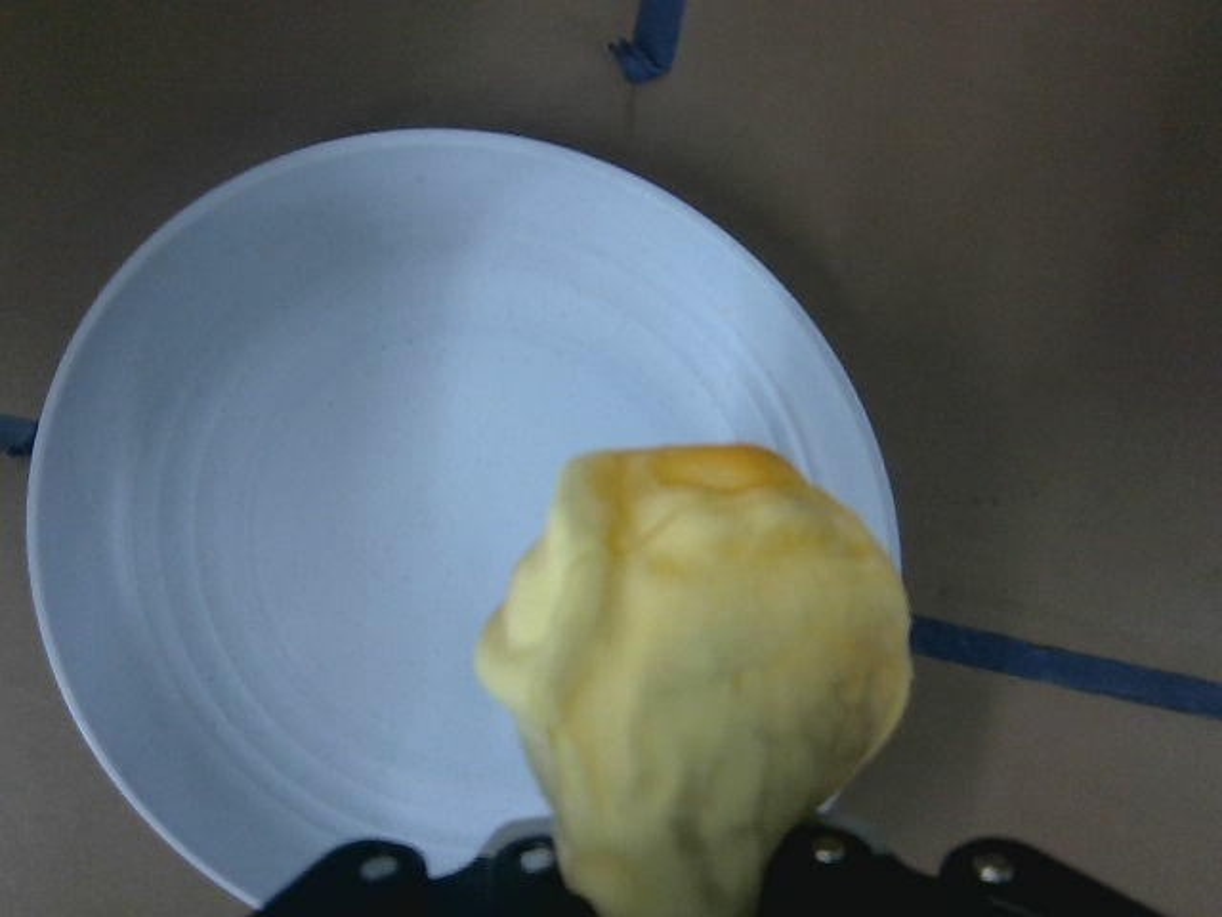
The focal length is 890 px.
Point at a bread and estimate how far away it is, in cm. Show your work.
Position in the image: (705, 667)
Edges: (554, 824), (816, 488)
Apparent span = sqrt((816 - 554)**2 + (824 - 488)**2) = 426 px
Real span ~ 6.2 cm
Depth = focal length * real span / apparent span = 890 * 6.2 / 426 = 13.0 cm
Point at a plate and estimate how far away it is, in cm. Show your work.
Position in the image: (285, 535)
Edges: (79, 729), (739, 245)
Apparent span = sqrt((739 - 79)**2 + (729 - 245)**2) = 818 px
Real span ~ 19.6 cm
Depth = focal length * real span / apparent span = 890 * 19.6 / 818 = 21.3 cm
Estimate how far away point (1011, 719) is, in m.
0.232
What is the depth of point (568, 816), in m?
0.117
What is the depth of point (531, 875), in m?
0.110
